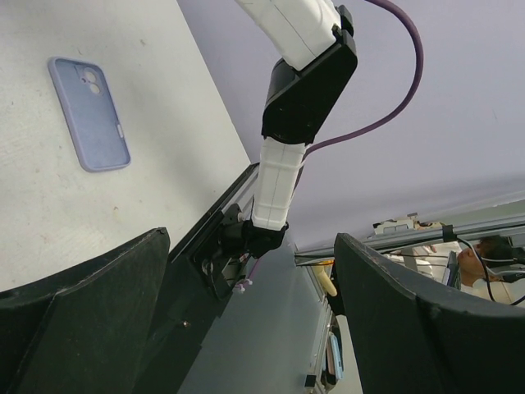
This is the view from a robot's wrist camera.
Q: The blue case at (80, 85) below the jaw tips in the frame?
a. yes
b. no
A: b
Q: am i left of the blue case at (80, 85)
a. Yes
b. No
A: b
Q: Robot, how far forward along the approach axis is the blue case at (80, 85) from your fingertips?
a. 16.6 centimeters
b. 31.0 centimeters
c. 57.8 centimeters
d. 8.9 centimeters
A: b
